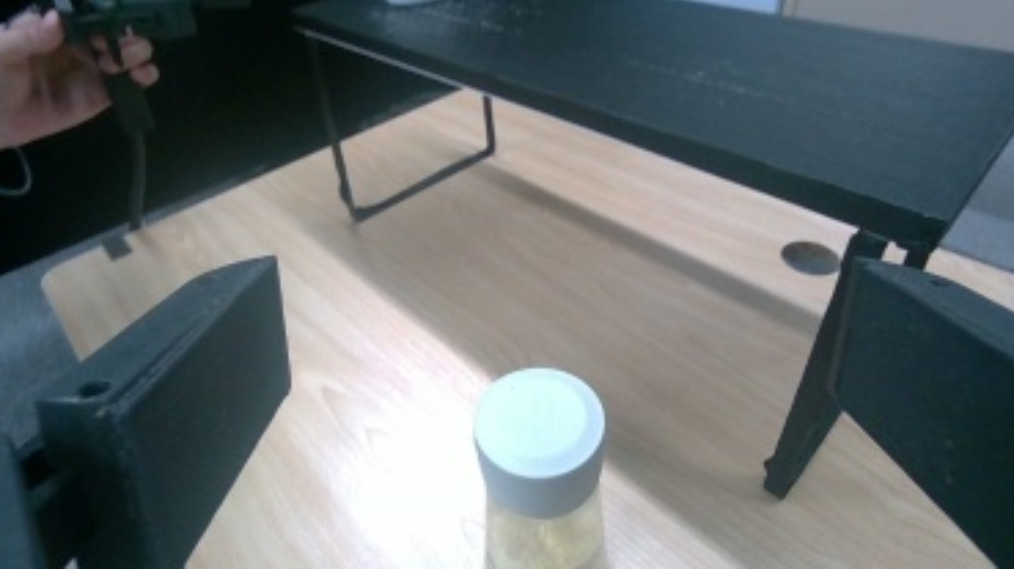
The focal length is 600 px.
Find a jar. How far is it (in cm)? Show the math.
Position in the image: (542, 468)
Opposite edges: (482, 468), (600, 468)
Size in the image = 600 - 482 = 118 px
Physical size ~ 6.0 cm
Distance from the camera = focal length * physical size / size in the image = 600 * 6.0 / 118 = 30.5 cm
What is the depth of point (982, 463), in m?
0.070
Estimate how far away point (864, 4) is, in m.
1.470
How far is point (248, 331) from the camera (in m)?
0.087
